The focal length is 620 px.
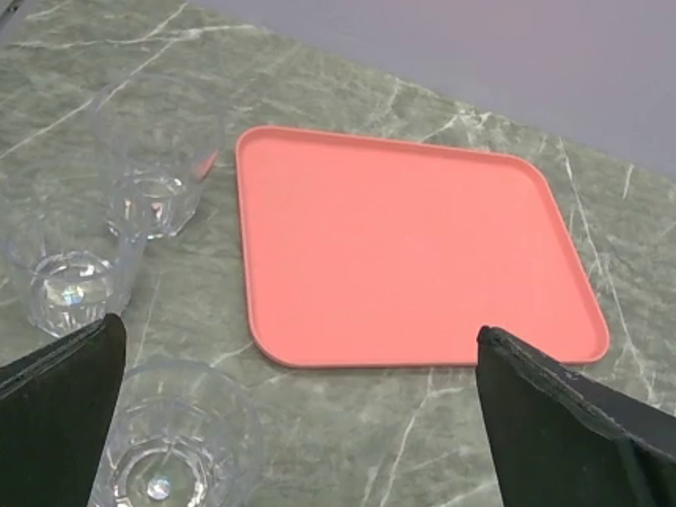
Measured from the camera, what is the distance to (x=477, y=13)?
0.587m

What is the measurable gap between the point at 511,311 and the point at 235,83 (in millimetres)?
317

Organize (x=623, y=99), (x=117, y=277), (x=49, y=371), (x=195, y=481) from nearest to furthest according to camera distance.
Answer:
(x=49, y=371) → (x=195, y=481) → (x=117, y=277) → (x=623, y=99)

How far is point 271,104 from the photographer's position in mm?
562

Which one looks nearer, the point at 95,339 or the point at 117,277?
the point at 95,339

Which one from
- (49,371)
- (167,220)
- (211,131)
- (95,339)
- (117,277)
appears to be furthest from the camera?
(211,131)

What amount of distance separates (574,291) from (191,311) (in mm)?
335

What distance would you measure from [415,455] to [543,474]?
32.6 centimetres

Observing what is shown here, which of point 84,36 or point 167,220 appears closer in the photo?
point 167,220

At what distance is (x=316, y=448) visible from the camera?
39.6 cm

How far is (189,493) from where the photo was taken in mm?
356

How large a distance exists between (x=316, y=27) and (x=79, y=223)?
32.0cm

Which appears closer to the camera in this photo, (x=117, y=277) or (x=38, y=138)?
(x=117, y=277)

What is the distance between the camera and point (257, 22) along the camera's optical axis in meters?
0.619

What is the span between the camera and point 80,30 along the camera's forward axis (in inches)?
21.23

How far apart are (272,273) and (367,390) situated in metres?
0.109

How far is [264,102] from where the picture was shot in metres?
0.561

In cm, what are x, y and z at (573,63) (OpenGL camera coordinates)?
(23.3, 18.8, -61.6)

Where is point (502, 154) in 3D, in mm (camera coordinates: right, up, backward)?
(160, 97, -607)

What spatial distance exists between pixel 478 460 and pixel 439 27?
1.327 feet

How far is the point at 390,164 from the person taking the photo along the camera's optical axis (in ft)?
1.852

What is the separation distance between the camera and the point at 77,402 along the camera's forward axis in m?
0.121

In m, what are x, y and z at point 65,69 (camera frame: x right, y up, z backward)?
(-0.228, 0.153, -0.508)
